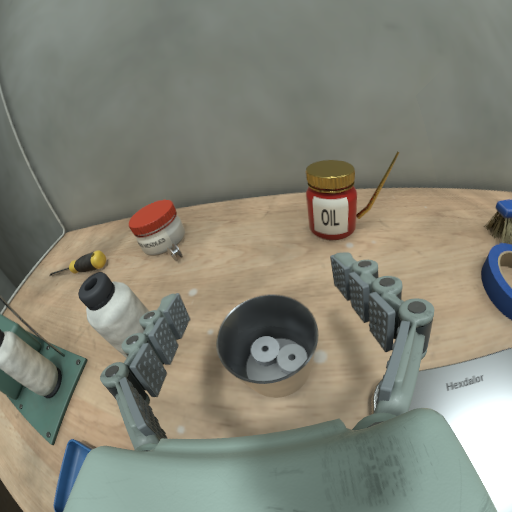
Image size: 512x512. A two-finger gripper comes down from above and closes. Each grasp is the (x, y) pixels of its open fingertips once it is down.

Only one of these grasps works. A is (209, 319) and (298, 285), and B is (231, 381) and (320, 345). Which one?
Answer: B

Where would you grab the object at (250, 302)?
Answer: [[228, 380], [323, 346]]

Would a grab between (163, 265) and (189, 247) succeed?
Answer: Yes

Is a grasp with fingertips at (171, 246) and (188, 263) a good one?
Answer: No

